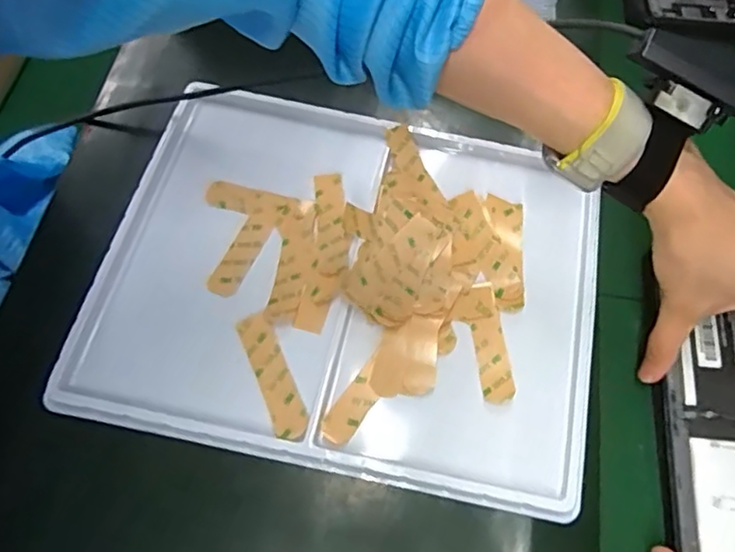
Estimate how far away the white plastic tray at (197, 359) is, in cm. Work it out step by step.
Endpoints: (93, 275), (590, 385)
Real size: about 34.3 cm
Apparent size = sqrt((590 - 93)^2 + (385 - 275)^2) = 509 px
Focal length: about 610 px
Depth = focal length * real size / apparent size = 610 * 34.3 / 509 = 41.1 cm
